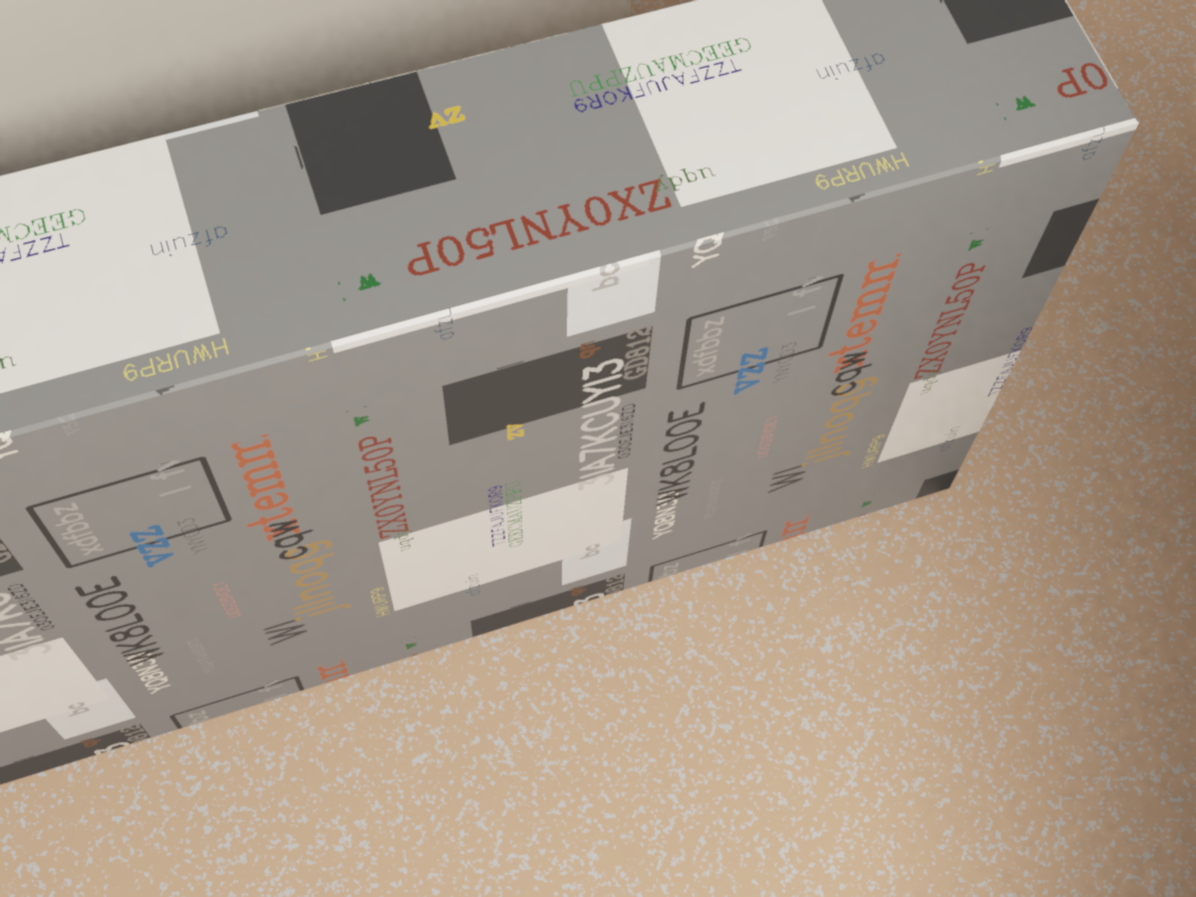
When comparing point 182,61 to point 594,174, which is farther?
point 182,61

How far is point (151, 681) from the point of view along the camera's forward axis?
41.4 cm

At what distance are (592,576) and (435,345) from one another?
0.151 metres

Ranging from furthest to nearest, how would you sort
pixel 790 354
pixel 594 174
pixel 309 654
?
pixel 309 654 → pixel 790 354 → pixel 594 174

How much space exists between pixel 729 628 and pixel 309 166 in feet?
0.666

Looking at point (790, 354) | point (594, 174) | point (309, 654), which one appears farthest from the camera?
point (309, 654)

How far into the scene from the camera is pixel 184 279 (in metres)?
0.309

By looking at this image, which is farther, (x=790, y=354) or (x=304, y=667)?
(x=304, y=667)

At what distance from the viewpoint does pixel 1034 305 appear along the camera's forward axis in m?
0.393

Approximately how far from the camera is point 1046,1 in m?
0.344

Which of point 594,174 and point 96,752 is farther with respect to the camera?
point 96,752

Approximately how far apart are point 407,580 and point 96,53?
0.152 metres

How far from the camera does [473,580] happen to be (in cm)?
42.7

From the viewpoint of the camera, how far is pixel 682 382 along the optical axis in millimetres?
366

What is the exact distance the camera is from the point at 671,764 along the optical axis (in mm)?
450

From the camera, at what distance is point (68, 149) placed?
0.435 metres

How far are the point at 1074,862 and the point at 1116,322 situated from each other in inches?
6.67

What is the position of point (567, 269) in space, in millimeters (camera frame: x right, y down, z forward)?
(-6, -33, 312)

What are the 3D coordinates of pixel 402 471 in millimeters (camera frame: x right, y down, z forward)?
(-42, 5, 359)

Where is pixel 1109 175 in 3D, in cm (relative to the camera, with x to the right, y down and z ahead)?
(10.7, -5.7, 34.8)

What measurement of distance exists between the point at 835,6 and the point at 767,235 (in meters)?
0.056

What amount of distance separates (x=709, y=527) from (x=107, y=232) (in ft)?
0.636

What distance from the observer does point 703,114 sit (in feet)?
1.078
